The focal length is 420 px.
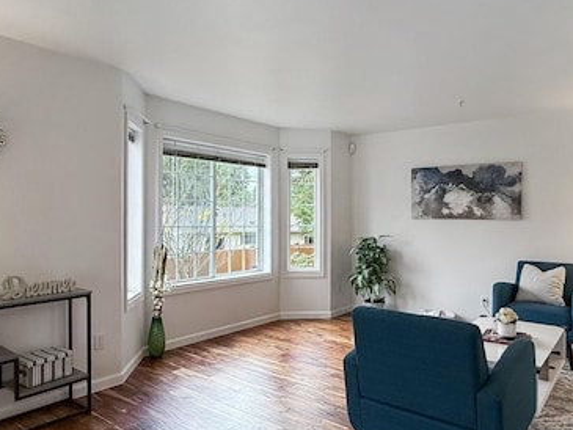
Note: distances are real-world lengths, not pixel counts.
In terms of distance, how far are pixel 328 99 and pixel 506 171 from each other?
225 centimetres

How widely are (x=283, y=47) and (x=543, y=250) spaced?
358 cm

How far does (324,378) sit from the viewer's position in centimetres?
348

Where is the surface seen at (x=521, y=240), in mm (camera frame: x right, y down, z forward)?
(2726, 312, 4712)

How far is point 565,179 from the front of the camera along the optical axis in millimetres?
4481

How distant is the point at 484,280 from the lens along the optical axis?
4981mm

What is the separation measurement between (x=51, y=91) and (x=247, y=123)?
2512mm

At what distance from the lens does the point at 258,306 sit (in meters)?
5.46

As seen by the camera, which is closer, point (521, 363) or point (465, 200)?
point (521, 363)

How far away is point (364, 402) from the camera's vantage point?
1.94 metres

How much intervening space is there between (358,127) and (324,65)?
2.38m

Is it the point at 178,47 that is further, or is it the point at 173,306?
the point at 173,306

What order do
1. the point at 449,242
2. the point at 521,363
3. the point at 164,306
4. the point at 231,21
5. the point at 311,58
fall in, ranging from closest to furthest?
the point at 521,363
the point at 231,21
the point at 311,58
the point at 164,306
the point at 449,242

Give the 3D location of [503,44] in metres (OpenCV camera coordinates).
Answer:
(1.48, -1.13, 2.96)

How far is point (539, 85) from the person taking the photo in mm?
3755

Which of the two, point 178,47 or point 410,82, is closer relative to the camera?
point 178,47

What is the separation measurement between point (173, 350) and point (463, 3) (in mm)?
3875

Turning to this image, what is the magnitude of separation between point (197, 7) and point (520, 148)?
12.7 feet

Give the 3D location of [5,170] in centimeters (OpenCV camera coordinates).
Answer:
(-185, -27, 303)

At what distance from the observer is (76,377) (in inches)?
115

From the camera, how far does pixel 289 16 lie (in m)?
2.68

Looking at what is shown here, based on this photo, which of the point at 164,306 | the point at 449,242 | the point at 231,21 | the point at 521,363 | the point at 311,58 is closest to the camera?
the point at 521,363

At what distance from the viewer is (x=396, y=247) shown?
5.77 m
